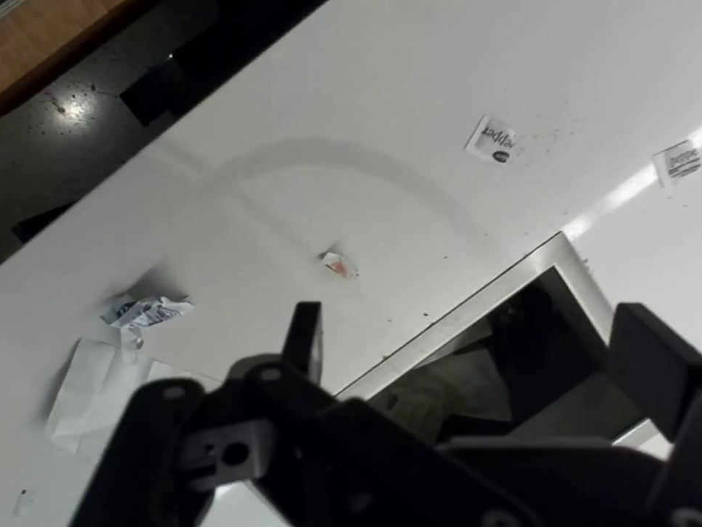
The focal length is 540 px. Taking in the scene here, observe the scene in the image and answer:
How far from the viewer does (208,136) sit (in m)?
0.327

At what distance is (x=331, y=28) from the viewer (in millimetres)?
316

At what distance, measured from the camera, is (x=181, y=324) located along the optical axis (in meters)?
0.358

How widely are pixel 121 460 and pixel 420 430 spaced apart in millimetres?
589

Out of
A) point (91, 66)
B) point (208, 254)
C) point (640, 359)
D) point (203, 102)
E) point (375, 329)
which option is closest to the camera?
point (640, 359)

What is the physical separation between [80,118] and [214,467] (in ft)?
3.989

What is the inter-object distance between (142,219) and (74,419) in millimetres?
142

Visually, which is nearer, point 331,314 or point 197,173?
point 197,173

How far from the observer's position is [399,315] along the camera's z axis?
0.369 m

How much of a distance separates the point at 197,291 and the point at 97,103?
96.4 centimetres

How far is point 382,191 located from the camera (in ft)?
1.130

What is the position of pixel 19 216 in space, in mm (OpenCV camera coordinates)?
(-724, -103, 1192)

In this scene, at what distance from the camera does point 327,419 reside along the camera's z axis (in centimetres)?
9.3

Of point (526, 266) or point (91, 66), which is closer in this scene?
point (526, 266)

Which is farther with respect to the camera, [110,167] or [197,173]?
[110,167]

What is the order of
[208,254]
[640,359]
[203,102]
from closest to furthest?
[640,359]
[203,102]
[208,254]

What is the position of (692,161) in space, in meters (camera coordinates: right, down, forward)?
(0.232, -0.069, 0.359)

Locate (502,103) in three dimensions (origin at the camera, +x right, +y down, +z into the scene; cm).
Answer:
(9.5, -10.1, 33.6)

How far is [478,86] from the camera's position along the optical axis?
332 mm

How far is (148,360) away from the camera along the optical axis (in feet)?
1.188

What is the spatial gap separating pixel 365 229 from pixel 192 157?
0.116m

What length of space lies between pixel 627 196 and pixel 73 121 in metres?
1.129

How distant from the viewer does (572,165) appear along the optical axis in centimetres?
35.2
